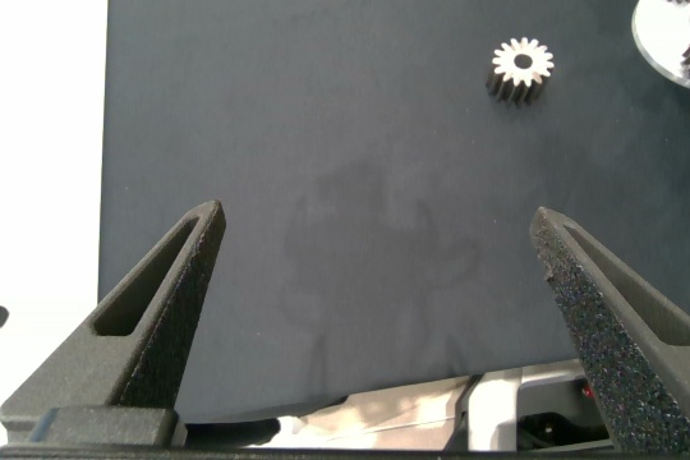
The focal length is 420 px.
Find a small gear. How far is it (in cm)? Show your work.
Pixel: (520, 69)
Opposite edges: (494, 64), (547, 77)
Size in the image = sqrt((547 - 494)**2 + (77 - 64)**2) = 55 px
Physical size ~ 4.6 cm
Depth = focal length * physical size / size in the image = 420 * 4.6 / 55 = 35.1 cm
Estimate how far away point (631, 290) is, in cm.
9.3
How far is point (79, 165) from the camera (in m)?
0.405
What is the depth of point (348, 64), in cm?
41.0
